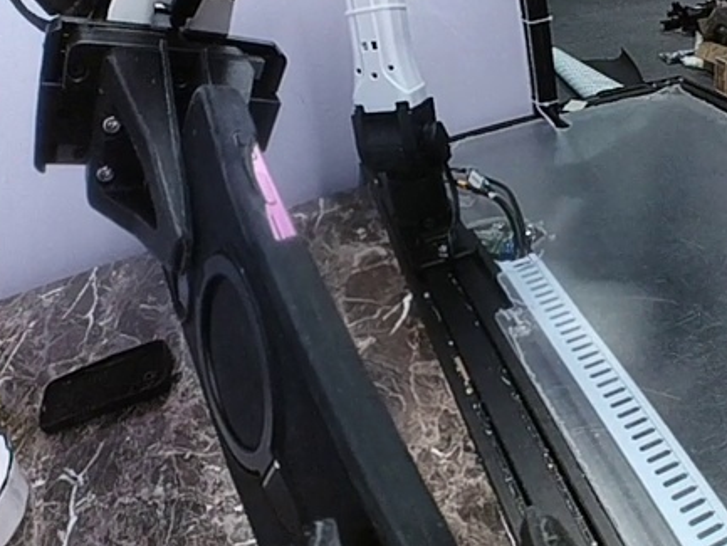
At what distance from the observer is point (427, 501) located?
3.70 inches

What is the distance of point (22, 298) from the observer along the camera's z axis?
0.757 meters

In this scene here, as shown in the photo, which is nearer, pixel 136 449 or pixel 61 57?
pixel 61 57

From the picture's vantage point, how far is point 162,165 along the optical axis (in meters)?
0.165

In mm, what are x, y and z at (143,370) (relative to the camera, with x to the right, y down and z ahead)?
(-217, 97, 538)

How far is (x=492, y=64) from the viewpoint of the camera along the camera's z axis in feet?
2.554

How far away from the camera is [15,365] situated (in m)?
0.611

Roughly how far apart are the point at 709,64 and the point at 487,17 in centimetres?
281.9

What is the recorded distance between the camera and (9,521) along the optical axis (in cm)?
39.2

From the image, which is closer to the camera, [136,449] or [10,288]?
[136,449]

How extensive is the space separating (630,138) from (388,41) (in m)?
0.393

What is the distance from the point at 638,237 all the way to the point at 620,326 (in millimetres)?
135

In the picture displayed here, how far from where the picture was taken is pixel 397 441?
0.101 meters

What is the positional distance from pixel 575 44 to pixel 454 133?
3.365m

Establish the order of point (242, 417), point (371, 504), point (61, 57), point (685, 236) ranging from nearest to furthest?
point (371, 504) → point (242, 417) → point (61, 57) → point (685, 236)

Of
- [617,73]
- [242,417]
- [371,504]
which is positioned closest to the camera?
[371,504]

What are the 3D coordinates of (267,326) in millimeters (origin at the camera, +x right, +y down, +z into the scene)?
(-20, 12, 122)

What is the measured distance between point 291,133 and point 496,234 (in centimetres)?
34.1

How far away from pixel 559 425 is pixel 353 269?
29.6 cm

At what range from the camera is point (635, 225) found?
544 millimetres

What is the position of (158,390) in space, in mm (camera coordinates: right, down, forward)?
(-193, 111, 513)

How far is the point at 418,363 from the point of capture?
471 mm

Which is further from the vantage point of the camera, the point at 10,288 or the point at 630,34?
the point at 630,34
